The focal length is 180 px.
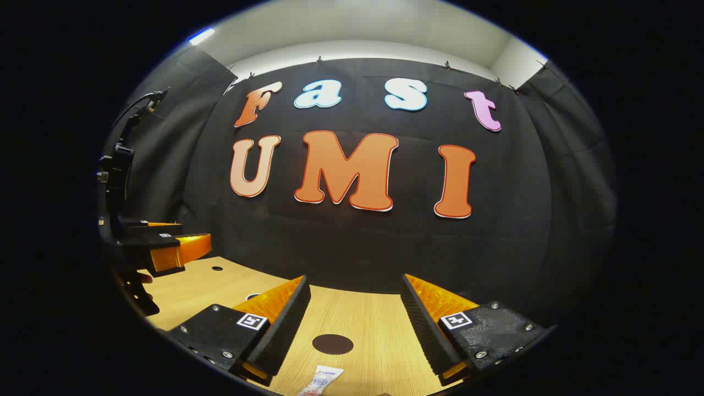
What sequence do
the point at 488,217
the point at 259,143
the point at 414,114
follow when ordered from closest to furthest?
the point at 488,217, the point at 414,114, the point at 259,143

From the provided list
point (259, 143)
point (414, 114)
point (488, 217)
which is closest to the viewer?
point (488, 217)

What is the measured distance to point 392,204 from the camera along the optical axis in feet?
1.789

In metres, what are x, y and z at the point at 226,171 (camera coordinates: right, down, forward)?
(-0.579, -0.168, 0.639)

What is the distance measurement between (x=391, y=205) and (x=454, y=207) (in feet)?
0.701

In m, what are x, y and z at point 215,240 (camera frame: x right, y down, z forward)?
(-0.654, 0.195, 0.629)

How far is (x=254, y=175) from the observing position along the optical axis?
0.622 meters

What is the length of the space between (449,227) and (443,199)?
0.355 ft

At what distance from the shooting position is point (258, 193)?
616mm

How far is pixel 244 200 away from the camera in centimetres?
62.1

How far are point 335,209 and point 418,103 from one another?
568 millimetres

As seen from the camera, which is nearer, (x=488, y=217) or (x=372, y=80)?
(x=488, y=217)

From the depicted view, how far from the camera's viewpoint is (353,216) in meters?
0.566

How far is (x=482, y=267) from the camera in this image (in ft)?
1.611

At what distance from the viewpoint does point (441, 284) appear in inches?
20.69

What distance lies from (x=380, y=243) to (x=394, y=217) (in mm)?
106

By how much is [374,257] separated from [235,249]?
59.0 centimetres

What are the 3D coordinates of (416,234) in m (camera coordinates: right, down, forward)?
(0.202, 0.113, 0.536)

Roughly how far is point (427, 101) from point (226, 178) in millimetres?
939

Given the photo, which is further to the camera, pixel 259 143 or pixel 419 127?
pixel 259 143

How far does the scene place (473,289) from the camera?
49.5 cm

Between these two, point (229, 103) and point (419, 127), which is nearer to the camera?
point (419, 127)

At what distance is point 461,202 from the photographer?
0.508 metres
